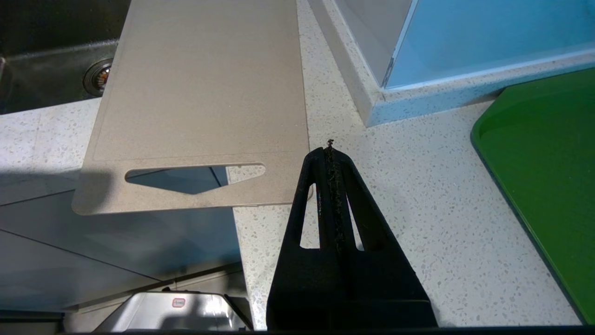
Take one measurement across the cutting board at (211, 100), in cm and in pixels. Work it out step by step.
Actual span ≈ 24.9 cm
Opposite edges: (99, 107), (303, 96)
Span in pixels = √((303 − 99)² + (107 − 96)²) = 204 px
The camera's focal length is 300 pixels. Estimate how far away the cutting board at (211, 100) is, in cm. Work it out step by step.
Depth = focal length × actual span ÷ span in pixels = 300 × 24.9 ÷ 204 = 36.6 cm
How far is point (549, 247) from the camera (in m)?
0.297
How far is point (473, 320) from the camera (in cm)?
26.4
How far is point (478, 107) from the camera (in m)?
0.379
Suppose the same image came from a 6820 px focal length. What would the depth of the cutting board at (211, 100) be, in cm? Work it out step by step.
Depth = focal length × actual span ÷ span in pixels = 6820 × 24.9 ÷ 204 = 832.4 cm
